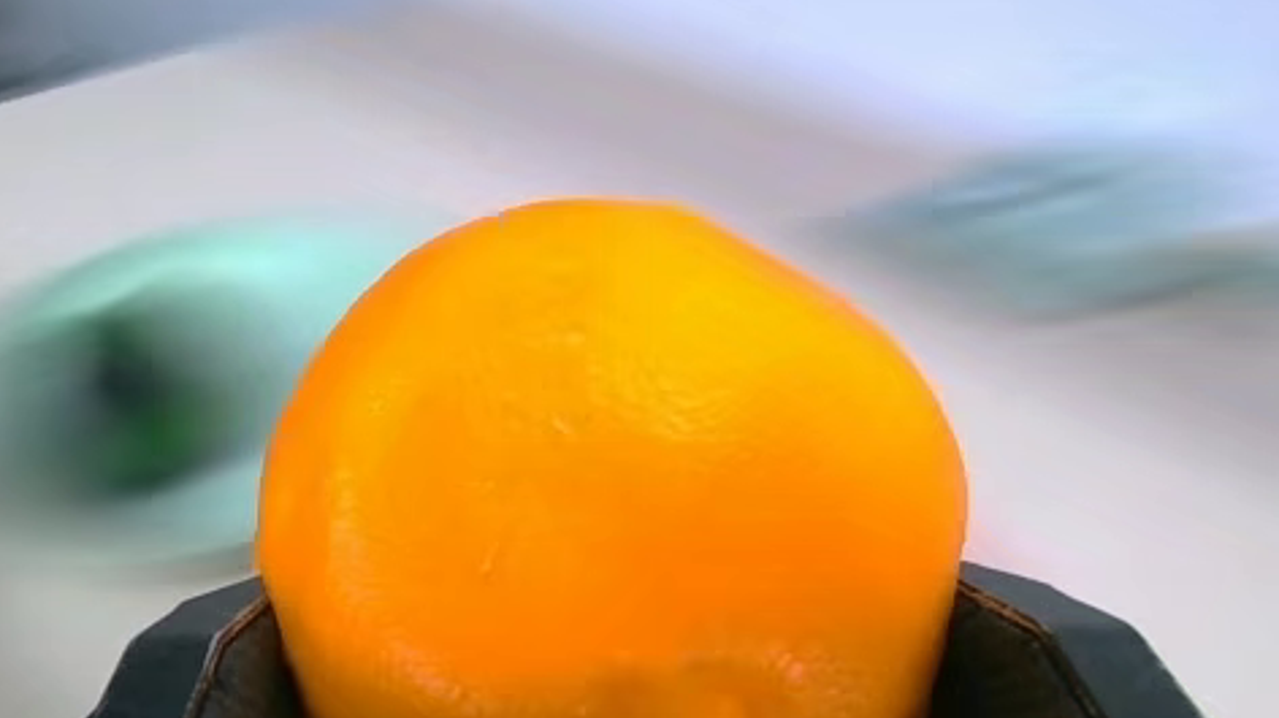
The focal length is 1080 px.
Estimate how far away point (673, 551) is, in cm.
7.6
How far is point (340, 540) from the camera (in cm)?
8.0
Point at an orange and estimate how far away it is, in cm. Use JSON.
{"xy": [611, 559], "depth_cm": 7.6}
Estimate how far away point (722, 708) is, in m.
0.075
